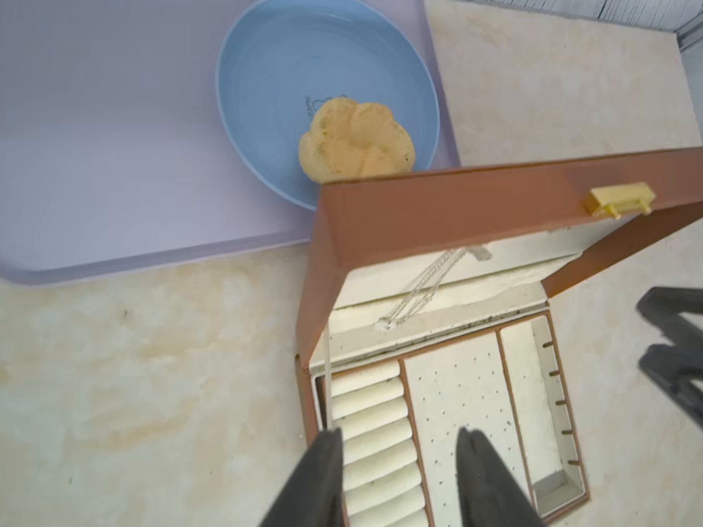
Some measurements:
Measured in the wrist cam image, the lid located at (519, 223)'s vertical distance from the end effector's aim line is 3.4cm up.
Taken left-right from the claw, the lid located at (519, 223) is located 4.7cm right.
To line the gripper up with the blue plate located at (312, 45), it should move 7.1cm left and 8.9cm up.
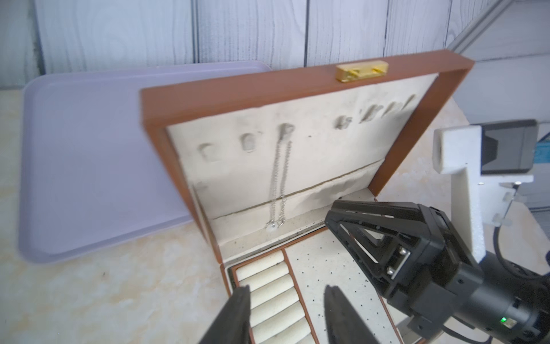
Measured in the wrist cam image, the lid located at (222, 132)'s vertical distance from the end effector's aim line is 6.1cm up.
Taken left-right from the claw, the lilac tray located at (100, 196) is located 23.4cm left.
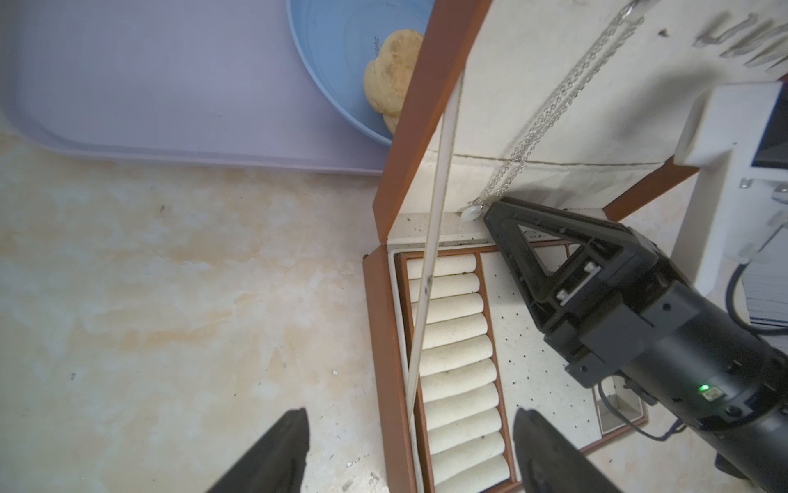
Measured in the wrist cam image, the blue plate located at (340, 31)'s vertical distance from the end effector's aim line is 14.5cm up.
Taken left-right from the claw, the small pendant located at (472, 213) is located 4.7cm right.
